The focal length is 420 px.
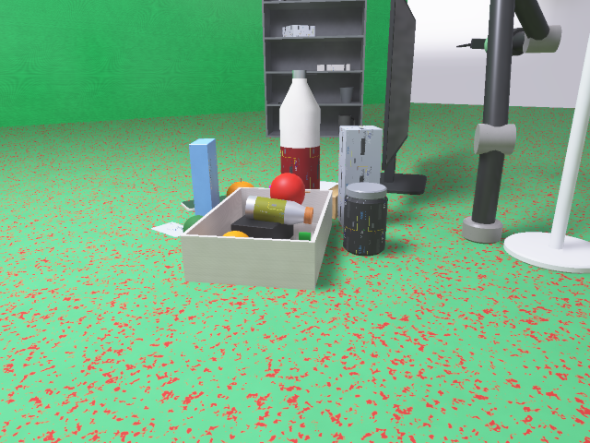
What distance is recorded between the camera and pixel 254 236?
72.5cm

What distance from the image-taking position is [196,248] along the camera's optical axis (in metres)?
0.62

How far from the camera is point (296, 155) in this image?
2.929 ft

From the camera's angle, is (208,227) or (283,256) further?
(208,227)

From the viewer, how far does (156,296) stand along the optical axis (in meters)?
0.60

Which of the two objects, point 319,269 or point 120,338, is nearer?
point 120,338

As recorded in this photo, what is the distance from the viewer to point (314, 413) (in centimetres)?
38.4

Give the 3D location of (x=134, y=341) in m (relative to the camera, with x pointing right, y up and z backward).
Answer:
(-0.190, -0.142, -0.493)

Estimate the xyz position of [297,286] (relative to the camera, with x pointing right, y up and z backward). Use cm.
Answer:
(0.3, -9.5, -61.2)

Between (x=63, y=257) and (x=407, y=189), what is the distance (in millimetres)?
825

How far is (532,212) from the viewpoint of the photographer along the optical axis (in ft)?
3.12

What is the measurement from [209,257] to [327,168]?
0.91 meters

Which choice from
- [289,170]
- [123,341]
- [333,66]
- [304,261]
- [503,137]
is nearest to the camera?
[123,341]

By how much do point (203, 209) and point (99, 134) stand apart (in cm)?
201.3

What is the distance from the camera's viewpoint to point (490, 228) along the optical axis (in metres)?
0.76

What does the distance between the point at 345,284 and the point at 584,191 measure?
34.67 inches

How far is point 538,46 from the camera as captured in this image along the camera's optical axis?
87.1 centimetres
